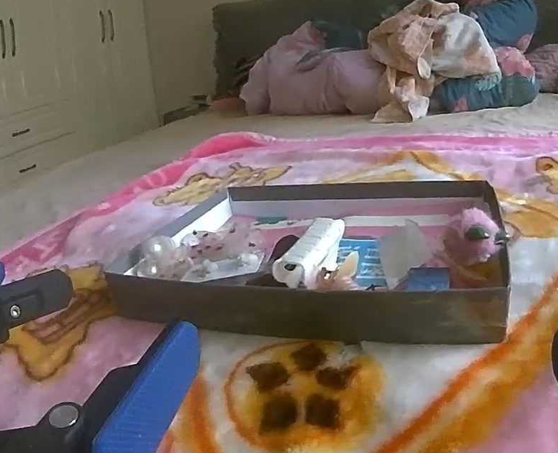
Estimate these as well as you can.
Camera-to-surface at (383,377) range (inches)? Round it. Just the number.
9
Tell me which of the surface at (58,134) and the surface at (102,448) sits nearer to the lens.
surface at (102,448)
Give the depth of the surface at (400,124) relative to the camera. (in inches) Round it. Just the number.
43
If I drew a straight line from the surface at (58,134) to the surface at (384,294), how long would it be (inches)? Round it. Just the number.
104
